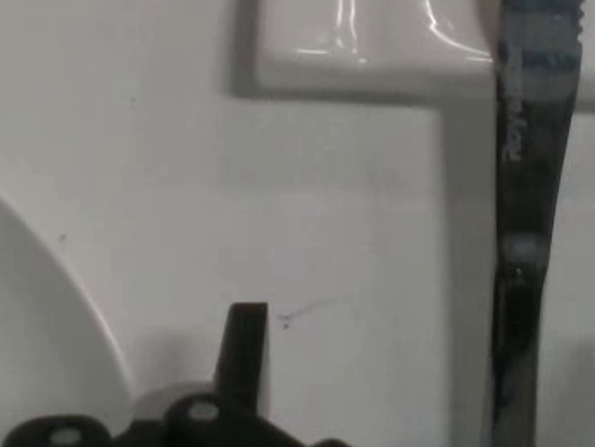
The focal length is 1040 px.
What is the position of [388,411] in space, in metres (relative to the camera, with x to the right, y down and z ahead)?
(0.019, 0.039, 0.220)

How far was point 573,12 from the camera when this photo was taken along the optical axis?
20.5cm

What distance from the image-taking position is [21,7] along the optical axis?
21.5 centimetres

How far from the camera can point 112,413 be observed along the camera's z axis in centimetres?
19.8

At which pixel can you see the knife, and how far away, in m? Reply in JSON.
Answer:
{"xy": [537, 130], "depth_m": 0.207}

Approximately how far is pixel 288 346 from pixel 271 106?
50 millimetres

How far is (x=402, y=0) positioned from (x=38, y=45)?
0.08 metres

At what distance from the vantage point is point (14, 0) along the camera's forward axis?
215mm

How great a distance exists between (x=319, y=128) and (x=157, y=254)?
0.04m

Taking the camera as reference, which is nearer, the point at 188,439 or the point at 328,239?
the point at 188,439

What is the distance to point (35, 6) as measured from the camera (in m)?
0.21

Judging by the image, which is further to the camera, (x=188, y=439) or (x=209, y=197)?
(x=209, y=197)

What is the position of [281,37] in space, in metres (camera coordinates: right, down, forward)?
(-0.003, -0.037, 0.205)

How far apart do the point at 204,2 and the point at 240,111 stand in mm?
24

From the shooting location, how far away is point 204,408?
5.18 inches

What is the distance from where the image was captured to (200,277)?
21.7 cm

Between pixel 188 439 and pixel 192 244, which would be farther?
pixel 192 244

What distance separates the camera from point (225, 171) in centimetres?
21.8
